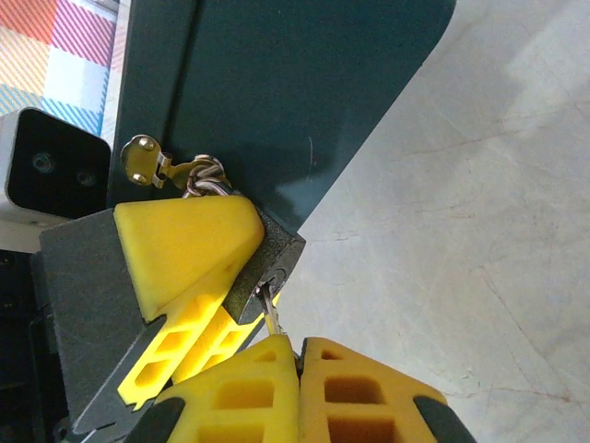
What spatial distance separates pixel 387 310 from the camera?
196 mm

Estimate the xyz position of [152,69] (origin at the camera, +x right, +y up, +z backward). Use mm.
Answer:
(-38, 42, -99)

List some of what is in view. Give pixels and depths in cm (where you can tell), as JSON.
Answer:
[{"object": "key", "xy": [269, 311], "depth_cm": 10.8}, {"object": "padlock", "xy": [277, 257], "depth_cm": 10.4}, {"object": "brass latch", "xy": [141, 160], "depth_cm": 11.7}, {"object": "blue tin", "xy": [277, 83]}]

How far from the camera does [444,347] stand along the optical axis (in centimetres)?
17.3

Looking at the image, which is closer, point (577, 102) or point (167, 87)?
point (167, 87)

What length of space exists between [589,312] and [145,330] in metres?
0.157

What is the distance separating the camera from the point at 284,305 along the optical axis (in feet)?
0.823

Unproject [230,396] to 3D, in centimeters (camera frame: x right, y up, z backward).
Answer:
(-1.2, -3.5, -7.2)

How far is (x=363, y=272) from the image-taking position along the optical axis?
0.687 ft

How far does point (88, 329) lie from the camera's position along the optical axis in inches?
3.75

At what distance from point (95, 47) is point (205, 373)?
2.483 feet

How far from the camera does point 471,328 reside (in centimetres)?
16.5

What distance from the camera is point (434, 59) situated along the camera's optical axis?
0.193m

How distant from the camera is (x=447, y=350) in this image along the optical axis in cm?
17.2

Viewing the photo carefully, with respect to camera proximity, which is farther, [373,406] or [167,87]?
[167,87]

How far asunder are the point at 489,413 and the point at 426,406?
5.00 inches

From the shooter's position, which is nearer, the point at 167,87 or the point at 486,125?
the point at 167,87

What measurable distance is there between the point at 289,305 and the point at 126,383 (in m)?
0.157
